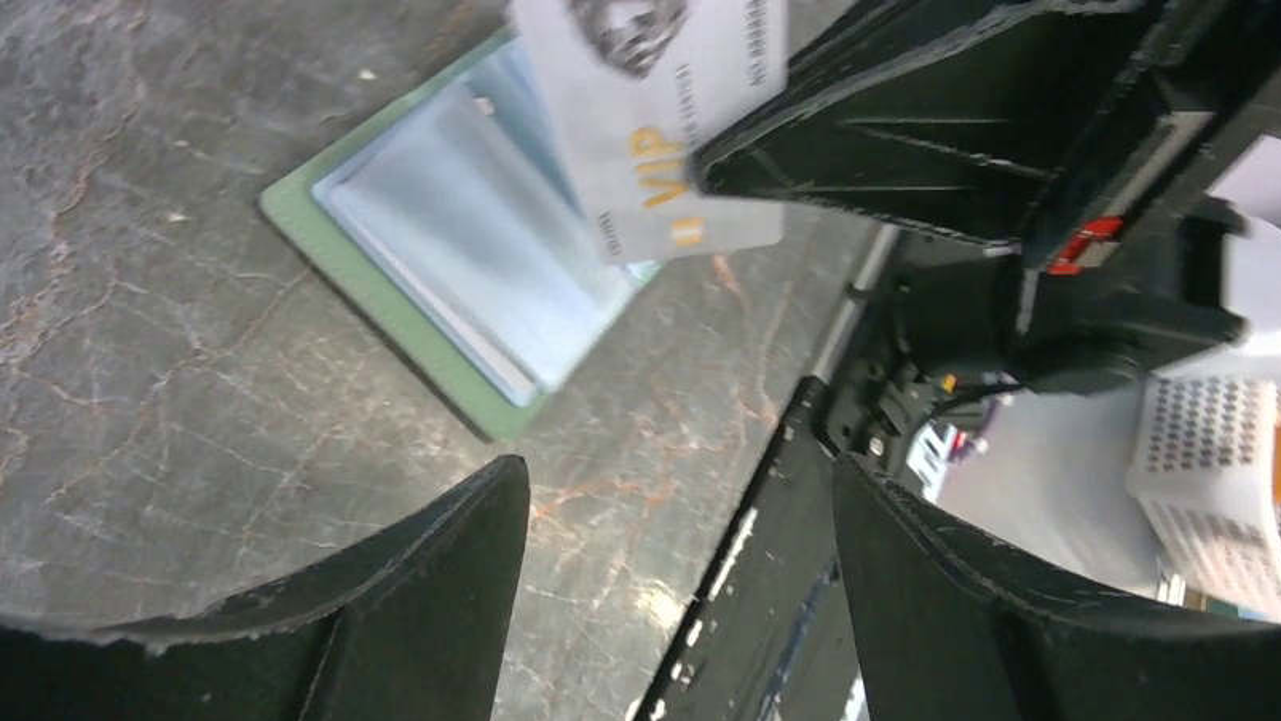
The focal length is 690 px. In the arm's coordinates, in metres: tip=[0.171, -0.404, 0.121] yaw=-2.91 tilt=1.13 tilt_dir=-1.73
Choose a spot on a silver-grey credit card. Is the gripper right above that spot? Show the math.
Silver-grey credit card: at (654, 67)
Spot straight below the gripper: (479, 469)
Offset right in the picture ~ -0.012 m (as if seen from straight overhead; perspective puts the point's pixel right of the landing spot)
Offset up in the picture ~ 0.084 m
Picture right, in the arm's axes = (cos(yaw), sin(yaw)) = (cos(-2.91), sin(-2.91)) = (-0.973, -0.230)
Picture up, in the arm's axes = (-sin(yaw), cos(yaw)) = (0.230, -0.973)
Move = offset right * picture right + offset up * picture up = -0.012 * (-0.973, -0.230) + 0.084 * (0.230, -0.973) = (0.031, -0.079) m
New position = tip + move = (0.171, -0.404) + (0.031, -0.079) = (0.202, -0.483) m
Length of the move = sqrt(0.031**2 + (-0.079)**2) = 0.085 m
Lined up (within 0.02 m)? 0.085 >= 0.02, so no
